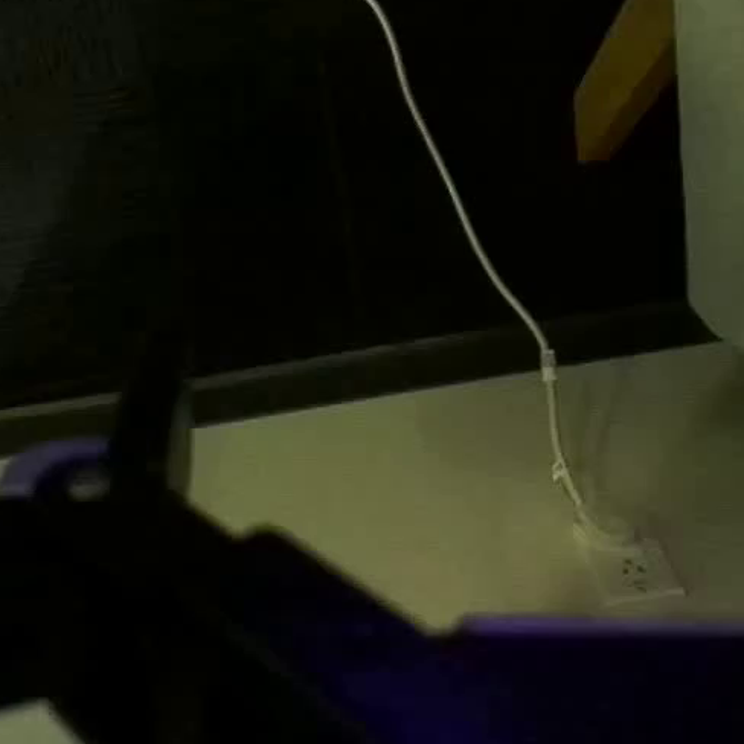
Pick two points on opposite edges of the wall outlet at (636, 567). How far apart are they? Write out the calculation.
Real size ≈ 6.7 cm
Endpoints: (594, 574), (670, 563)
Size in pixels = √((670 - 594)² + (574 - 563)²) = 77 px
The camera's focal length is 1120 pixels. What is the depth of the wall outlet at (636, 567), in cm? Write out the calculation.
Distance = focal length × real size / size in pixels = 1120 × 6.7 / 77 = 97.5 cm
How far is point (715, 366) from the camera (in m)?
1.294
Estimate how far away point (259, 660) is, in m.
0.083
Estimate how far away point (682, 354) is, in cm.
134.0
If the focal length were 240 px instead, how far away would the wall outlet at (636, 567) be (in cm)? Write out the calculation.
Distance = focal length × real size / size in pixels = 240 × 6.7 / 77 = 20.9 cm
